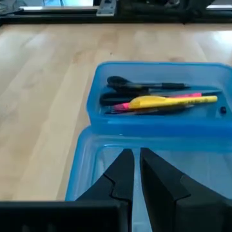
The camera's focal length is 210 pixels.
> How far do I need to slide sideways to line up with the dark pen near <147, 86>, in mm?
Right: 44 millimeters
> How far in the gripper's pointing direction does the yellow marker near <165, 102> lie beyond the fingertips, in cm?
20.6 centimeters
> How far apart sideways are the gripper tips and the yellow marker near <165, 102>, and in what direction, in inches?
Right: 2.6 inches
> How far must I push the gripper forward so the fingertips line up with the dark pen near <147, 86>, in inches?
9.8 inches
